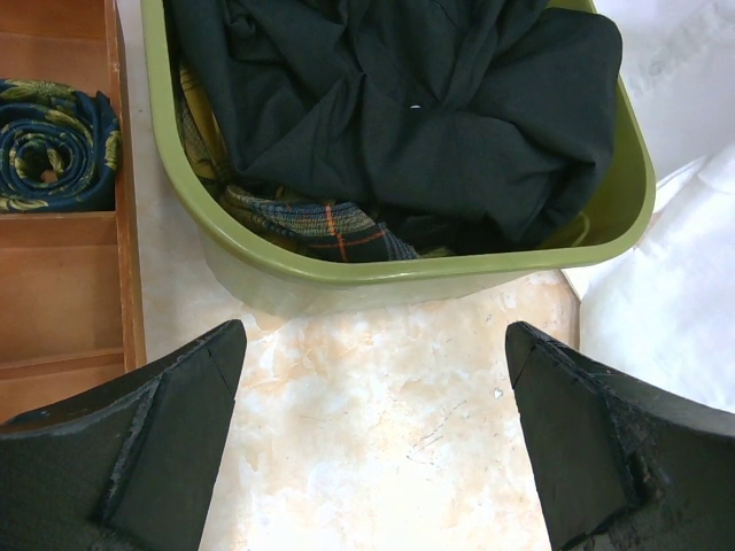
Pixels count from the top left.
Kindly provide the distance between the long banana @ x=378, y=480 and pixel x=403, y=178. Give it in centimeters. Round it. not visible
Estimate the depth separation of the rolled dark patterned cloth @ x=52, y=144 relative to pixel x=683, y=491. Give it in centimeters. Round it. roughly 22 centimetres
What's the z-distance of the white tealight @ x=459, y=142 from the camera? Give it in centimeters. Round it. not found
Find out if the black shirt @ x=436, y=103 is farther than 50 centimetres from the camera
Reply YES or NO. NO
